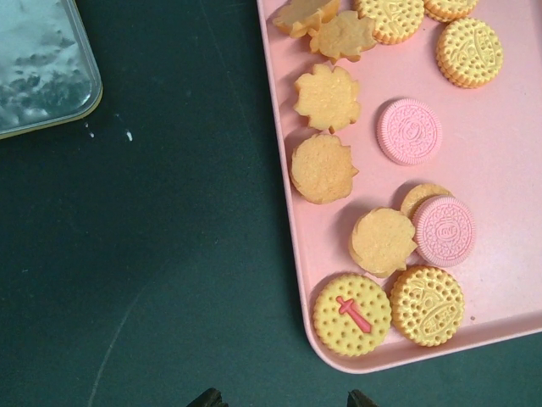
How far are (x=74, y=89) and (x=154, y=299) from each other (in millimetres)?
127

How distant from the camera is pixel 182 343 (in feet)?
0.688

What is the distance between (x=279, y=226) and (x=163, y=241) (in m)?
0.069

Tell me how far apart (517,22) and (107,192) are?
0.306 metres

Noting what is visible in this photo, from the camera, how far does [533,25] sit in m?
0.263

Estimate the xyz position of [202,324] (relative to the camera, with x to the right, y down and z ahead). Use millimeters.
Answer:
(-39, 69, 212)

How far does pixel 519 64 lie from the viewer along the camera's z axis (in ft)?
0.845

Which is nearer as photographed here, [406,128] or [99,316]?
[99,316]

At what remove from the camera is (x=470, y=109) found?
0.815 feet

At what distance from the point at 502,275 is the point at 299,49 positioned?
0.200 metres

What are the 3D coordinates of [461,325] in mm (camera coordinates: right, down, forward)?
(122, 78, 230)

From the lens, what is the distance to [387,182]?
23.4 centimetres

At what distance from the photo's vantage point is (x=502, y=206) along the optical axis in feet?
0.803

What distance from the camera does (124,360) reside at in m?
0.205

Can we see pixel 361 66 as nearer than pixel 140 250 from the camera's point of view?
No

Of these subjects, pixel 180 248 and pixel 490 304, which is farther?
pixel 490 304

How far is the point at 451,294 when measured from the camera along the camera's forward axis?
22.1cm

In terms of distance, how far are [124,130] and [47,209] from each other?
0.199 ft

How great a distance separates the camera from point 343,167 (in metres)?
0.217

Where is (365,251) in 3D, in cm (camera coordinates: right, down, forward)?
(5.5, 2.8, 21.3)

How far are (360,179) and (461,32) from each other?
0.409 feet
